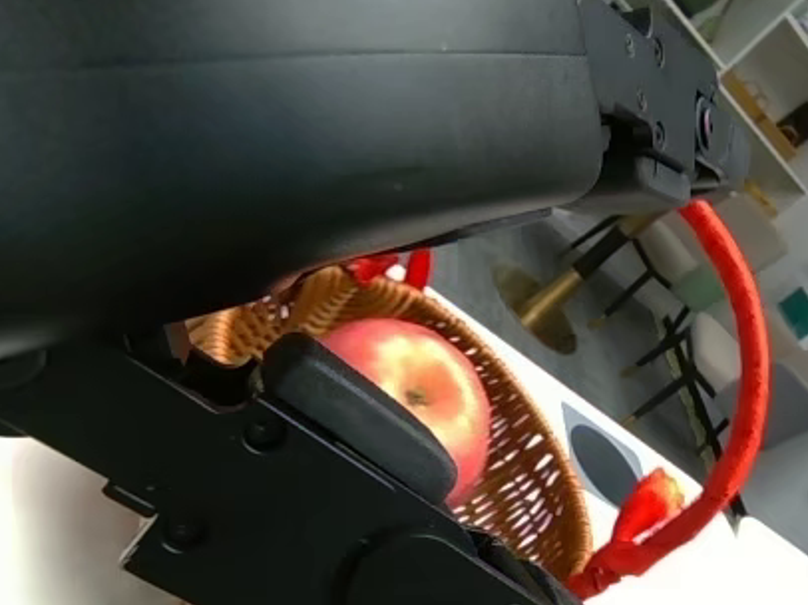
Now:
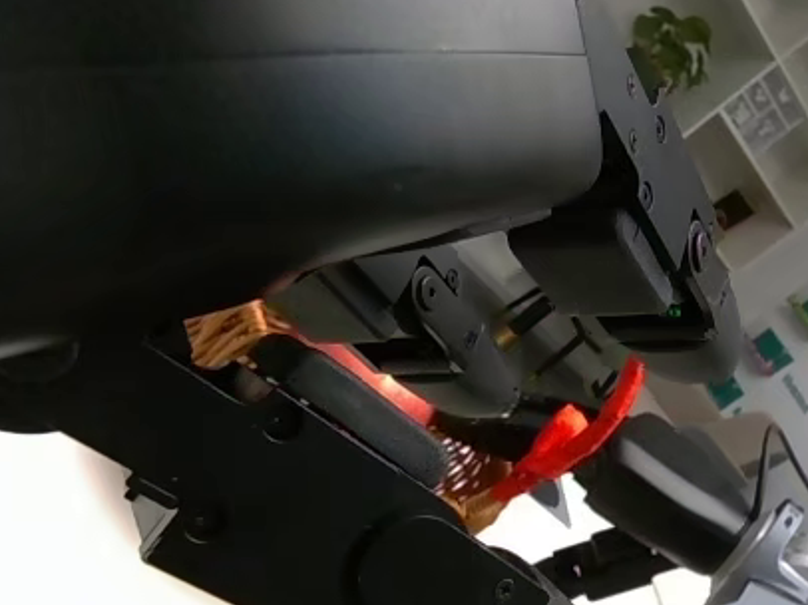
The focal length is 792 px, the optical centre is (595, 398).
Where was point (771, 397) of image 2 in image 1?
out of view
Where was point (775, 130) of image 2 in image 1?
out of view
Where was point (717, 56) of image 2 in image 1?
out of view
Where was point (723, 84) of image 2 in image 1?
out of view
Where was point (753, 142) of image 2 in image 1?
out of view
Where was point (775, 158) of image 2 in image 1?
out of view
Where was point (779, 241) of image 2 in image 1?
out of view
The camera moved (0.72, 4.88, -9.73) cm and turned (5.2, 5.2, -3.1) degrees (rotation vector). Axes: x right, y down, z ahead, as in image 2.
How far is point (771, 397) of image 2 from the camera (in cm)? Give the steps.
Same point in image 1: out of view, so can't triangulate
Depth ≈ 352.3 cm
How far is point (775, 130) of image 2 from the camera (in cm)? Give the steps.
Same point in image 1: out of view, so can't triangulate
Depth ≈ 391.7 cm
